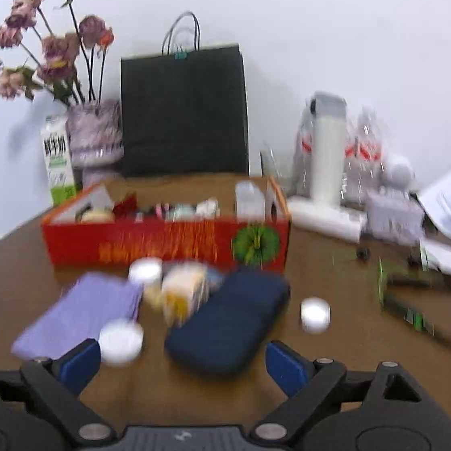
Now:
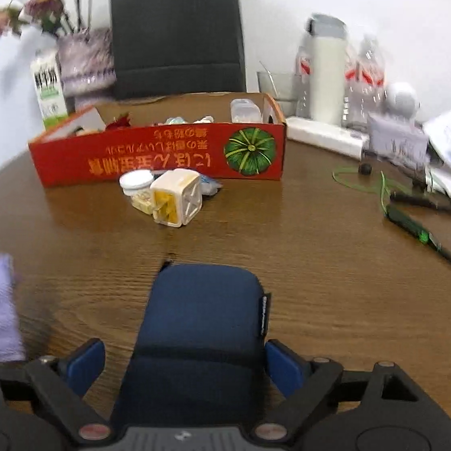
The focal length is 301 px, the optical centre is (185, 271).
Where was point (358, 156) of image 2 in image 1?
[356, 240]
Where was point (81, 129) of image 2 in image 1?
[90, 208]
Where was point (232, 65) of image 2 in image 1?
[236, 147]
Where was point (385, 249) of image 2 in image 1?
[381, 338]
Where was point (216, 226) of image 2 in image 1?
hidden
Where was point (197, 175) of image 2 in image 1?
[204, 272]
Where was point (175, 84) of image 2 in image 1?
[181, 164]
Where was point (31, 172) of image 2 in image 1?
[39, 245]
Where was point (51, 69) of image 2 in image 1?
[61, 138]
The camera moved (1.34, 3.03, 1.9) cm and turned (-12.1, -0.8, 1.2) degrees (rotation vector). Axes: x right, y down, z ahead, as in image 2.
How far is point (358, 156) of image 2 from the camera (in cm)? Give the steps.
Same point in image 1: (356, 240)
Lens distortion: too large to triangulate
Depth by eye ~ 37.2 cm
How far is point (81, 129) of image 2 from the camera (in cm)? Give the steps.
Same point in image 1: (90, 208)
Lens distortion: too large to triangulate
Depth by eye ~ 45.4 cm
